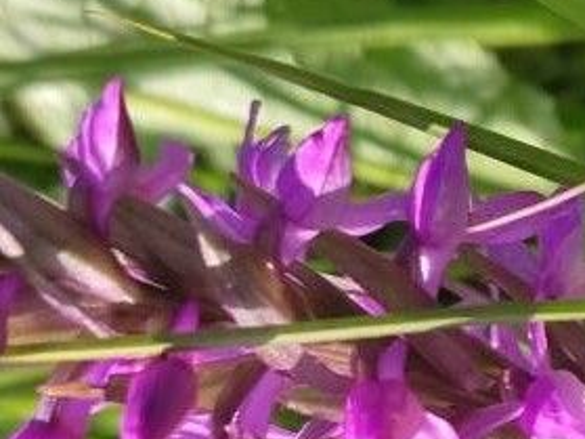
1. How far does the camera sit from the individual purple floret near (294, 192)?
The camera is 7.4 in from the individual purple floret near (294, 192).
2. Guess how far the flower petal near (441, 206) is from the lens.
It's roughly 7.3 in from the lens.
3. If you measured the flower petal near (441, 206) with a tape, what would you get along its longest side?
close to 0.4 in
